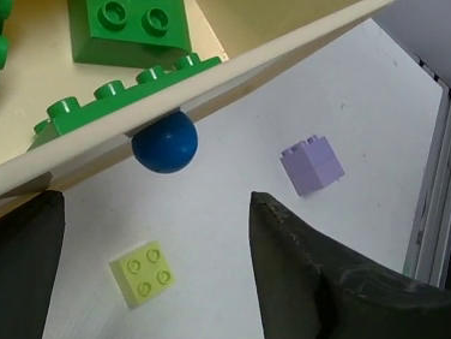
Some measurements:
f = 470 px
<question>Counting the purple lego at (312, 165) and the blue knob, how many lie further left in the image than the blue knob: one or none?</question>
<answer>None</answer>
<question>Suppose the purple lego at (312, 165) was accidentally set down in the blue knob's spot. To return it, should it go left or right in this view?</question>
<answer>Right</answer>
